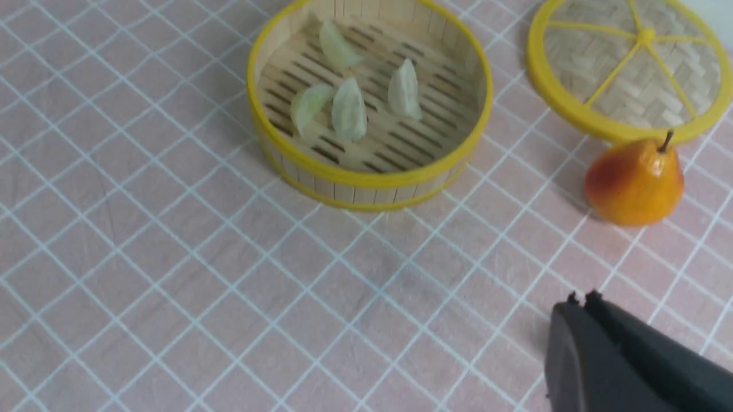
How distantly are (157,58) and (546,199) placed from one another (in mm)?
446

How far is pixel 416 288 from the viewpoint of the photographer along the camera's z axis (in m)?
0.469

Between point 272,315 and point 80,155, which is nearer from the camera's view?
point 272,315

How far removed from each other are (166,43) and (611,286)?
533 millimetres

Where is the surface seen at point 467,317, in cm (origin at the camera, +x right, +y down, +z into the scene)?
(7.9, 9.0, 45.9)

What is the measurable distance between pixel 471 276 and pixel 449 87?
194 millimetres

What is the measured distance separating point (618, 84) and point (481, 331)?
12.52 inches

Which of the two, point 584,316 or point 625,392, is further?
point 584,316

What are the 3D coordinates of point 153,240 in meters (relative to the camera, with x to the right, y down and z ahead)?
(-0.205, 0.022, 0.478)

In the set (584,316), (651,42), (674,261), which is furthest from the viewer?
(651,42)

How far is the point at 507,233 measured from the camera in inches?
19.67

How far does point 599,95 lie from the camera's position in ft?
1.837

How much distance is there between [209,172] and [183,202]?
0.040 m

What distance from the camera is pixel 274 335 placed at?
44.4 centimetres

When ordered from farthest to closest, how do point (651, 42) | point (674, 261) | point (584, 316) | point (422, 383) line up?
point (651, 42) → point (674, 261) → point (422, 383) → point (584, 316)

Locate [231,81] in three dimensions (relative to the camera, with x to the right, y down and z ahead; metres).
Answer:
(-0.159, -0.147, 0.569)

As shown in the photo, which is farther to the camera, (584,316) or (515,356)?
(515,356)

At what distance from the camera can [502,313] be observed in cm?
46.2

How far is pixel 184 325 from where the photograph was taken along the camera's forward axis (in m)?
0.444

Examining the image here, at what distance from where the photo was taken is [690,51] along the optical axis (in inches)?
23.31

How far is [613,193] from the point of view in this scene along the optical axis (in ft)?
1.524

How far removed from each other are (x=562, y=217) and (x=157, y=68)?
0.456 meters

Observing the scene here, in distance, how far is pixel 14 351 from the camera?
1.399 feet
